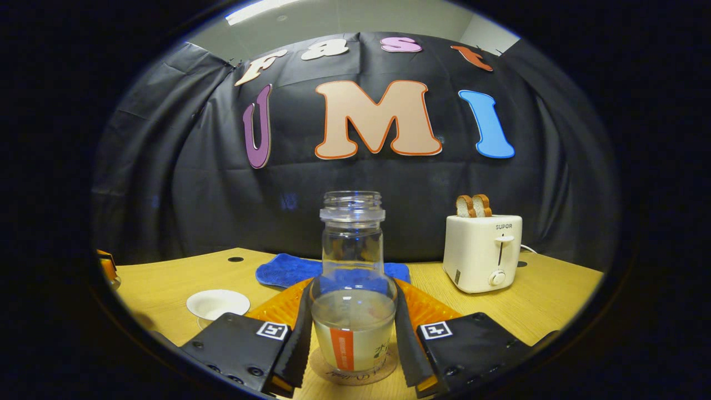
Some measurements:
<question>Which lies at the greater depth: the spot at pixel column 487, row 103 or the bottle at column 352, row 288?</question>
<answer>the spot at pixel column 487, row 103</answer>
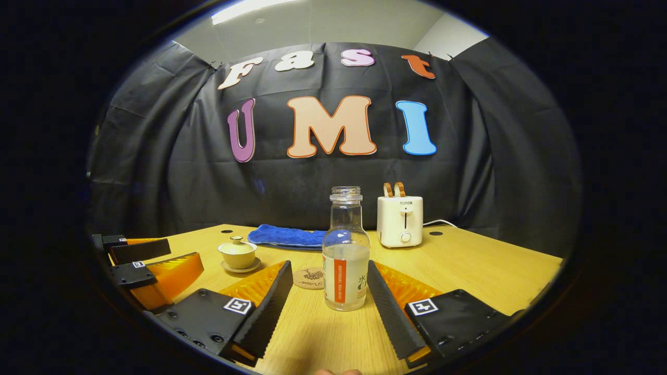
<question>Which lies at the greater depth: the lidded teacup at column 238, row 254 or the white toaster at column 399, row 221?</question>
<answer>the white toaster</answer>
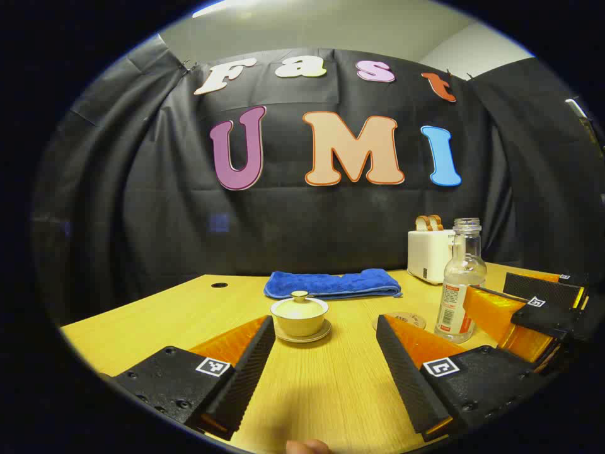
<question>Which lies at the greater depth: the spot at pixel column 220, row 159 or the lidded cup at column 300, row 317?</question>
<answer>the spot at pixel column 220, row 159</answer>
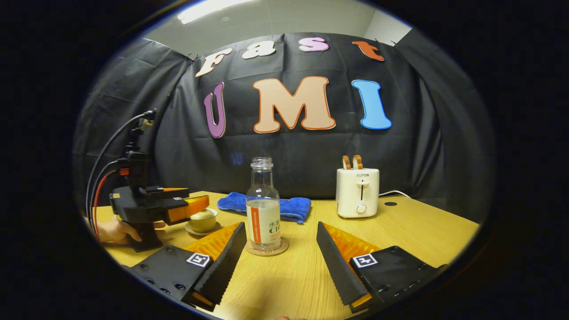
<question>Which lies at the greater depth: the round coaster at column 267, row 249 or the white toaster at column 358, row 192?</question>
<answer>the white toaster</answer>
